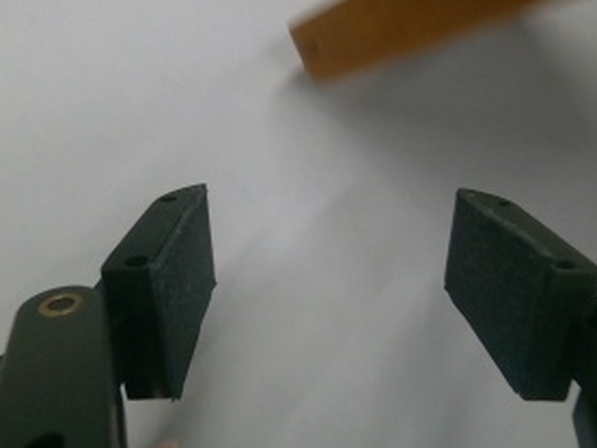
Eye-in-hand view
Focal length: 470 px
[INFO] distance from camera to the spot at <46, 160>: 13.4 cm
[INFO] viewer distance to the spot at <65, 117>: 14.1 cm
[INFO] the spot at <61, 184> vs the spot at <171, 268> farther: The spot at <61, 184>
